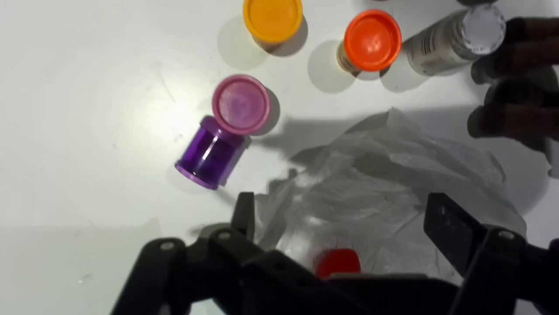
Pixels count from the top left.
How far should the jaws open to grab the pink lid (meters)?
About 0.049 m
